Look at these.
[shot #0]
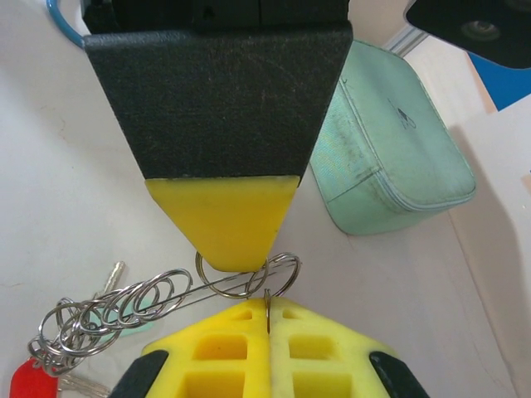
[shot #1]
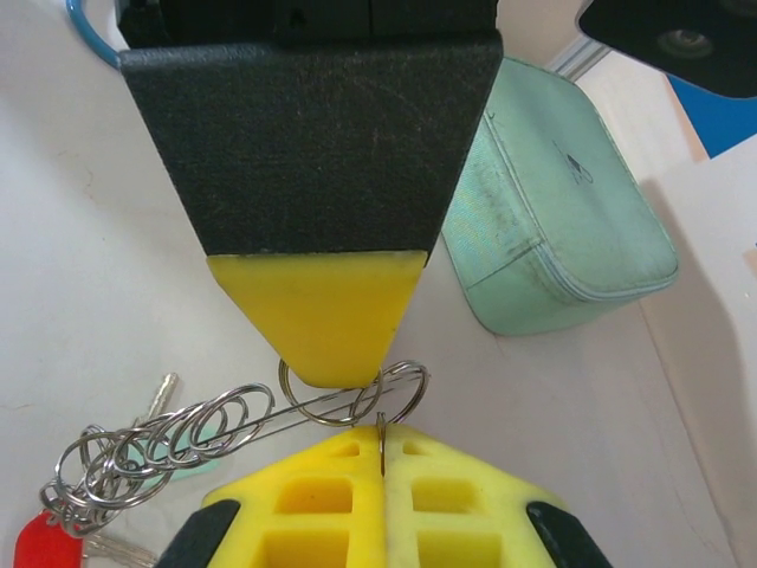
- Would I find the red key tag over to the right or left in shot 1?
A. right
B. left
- B. left
